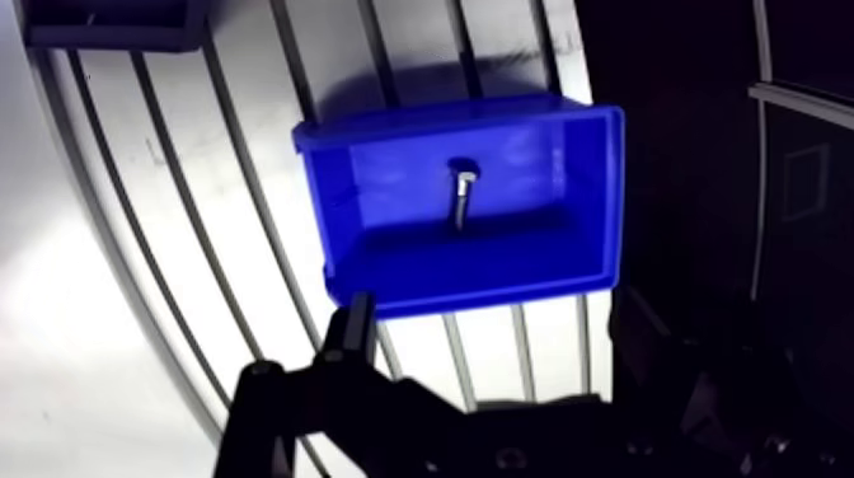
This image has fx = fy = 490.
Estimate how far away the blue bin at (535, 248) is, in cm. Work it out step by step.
Real size ≈ 17.0 cm
Edges: (318, 222), (622, 186)
Size in pixels = sqrt((622 - 318)^2 + (222 - 186)^2) = 306 px
Distance = focal length * real size / size in pixels = 490 * 17.0 / 306 = 27.2 cm
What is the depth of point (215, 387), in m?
0.38
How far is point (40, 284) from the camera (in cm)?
31.6
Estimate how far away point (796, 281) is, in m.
1.47
